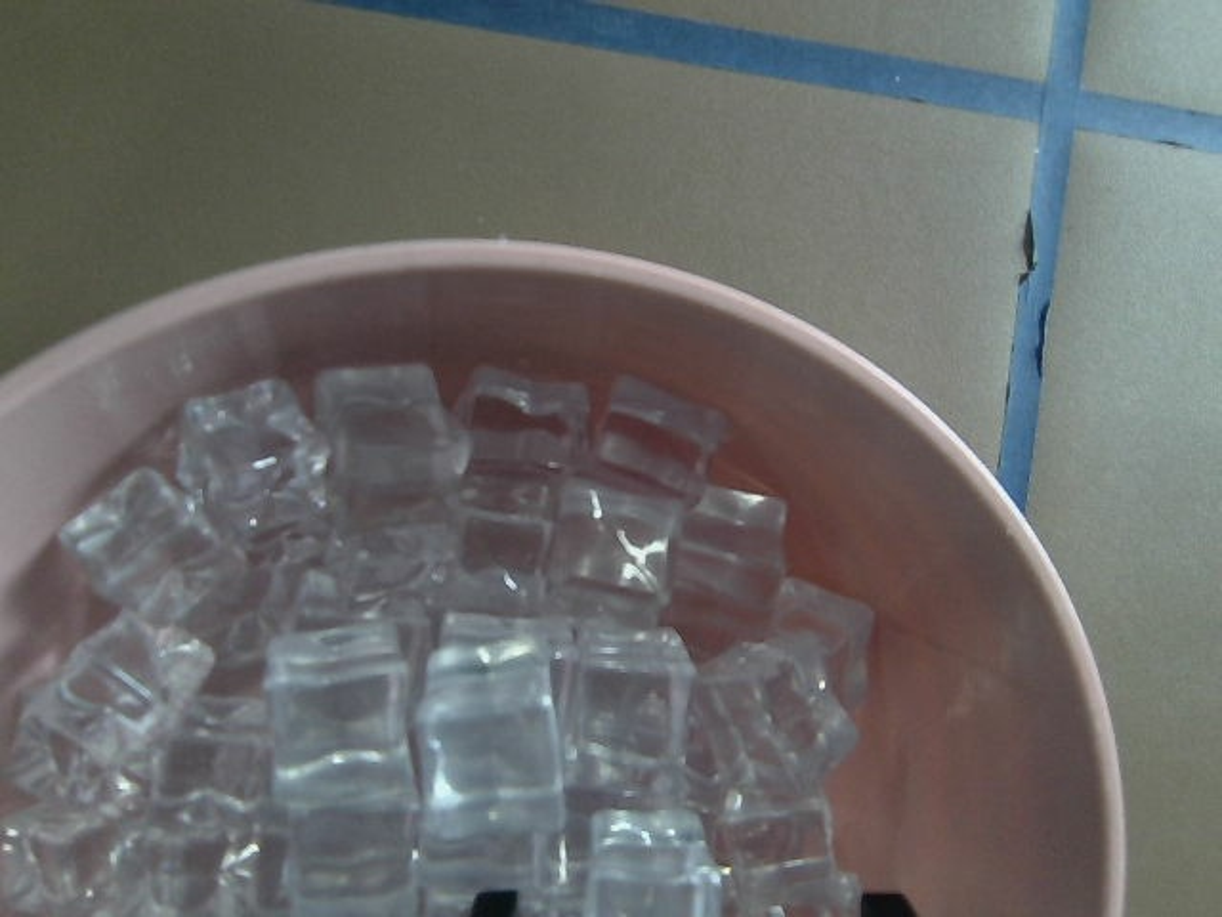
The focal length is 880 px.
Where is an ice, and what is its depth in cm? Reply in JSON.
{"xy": [608, 564], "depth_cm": 16.5}
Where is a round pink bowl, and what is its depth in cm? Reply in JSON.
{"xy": [978, 788], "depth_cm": 16.5}
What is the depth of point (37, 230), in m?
0.189
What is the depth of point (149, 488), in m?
0.146
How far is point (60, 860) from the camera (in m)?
0.156
